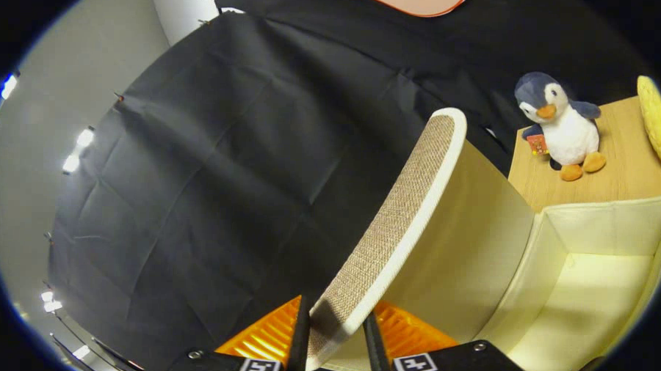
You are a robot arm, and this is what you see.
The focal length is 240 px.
the spot at (x=192, y=56) z distance from camera:
87.8 centimetres
the spot at (x=409, y=28) camera range:
57.1 centimetres
measured depth of the spot at (x=190, y=298):
62.9 centimetres
the spot at (x=263, y=229) depth from viewpoint:
73.6 centimetres
the spot at (x=330, y=49) range from camera:
79.9 centimetres
depth reading for the spot at (x=348, y=80):
82.0 centimetres
